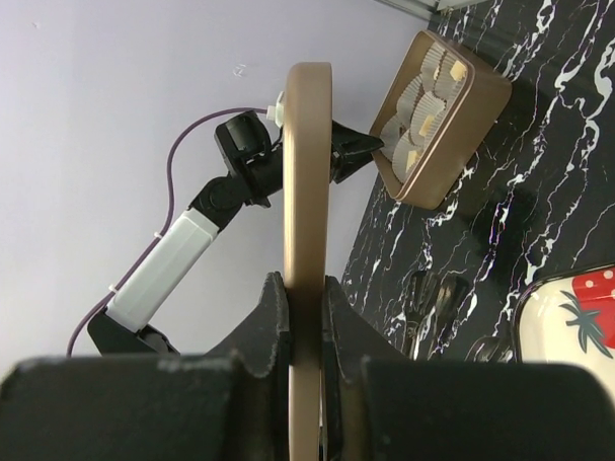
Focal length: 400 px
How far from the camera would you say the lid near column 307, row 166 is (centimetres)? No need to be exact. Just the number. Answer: 11
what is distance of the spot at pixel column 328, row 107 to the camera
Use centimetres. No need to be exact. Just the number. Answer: 11
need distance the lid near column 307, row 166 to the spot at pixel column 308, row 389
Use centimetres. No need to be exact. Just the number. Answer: 7
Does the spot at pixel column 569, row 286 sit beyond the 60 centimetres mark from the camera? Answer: No.
